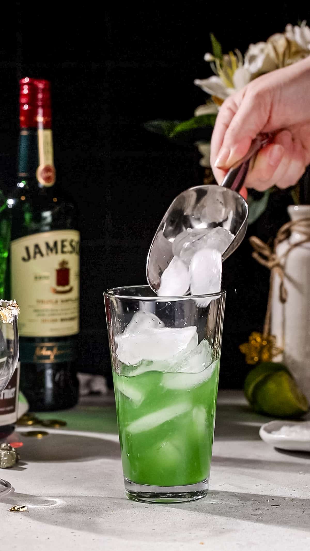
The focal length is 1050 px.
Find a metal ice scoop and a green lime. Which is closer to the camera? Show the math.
Metal ice scoop: at (202, 215), depth ≈ 79.5 cm
Green lime: at (260, 376), depth ≈ 91.5 cm
Compare the depths: 79.5 < 91.5
Answer: metal ice scoop
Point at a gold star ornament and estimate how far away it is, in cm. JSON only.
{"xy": [260, 348], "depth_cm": 96.7}
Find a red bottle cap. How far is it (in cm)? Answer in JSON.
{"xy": [35, 103], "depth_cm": 92.2}
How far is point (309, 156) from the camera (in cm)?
92.2
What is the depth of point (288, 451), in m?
0.82
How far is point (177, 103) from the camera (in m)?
1.01
